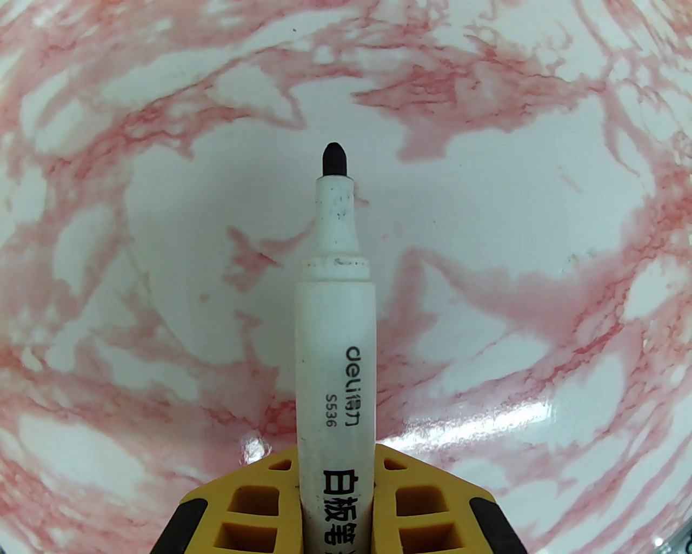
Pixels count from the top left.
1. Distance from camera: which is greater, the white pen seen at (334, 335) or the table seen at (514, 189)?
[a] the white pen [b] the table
[b]
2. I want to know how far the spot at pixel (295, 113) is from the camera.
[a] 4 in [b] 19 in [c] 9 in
[a]
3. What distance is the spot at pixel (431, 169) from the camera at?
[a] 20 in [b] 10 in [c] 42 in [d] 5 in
[d]
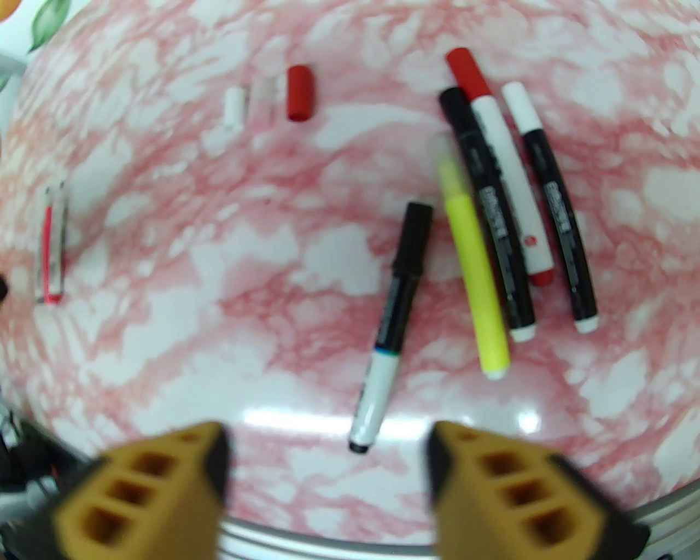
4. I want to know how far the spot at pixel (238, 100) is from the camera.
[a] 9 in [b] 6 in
[a]
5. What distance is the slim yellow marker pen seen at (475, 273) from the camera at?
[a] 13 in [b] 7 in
[b]
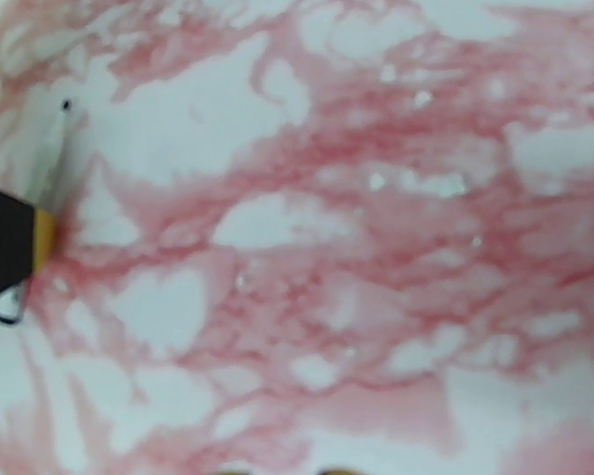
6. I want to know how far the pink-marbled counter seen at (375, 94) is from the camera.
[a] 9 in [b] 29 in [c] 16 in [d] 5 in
[a]
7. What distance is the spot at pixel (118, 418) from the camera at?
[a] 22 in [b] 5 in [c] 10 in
[c]
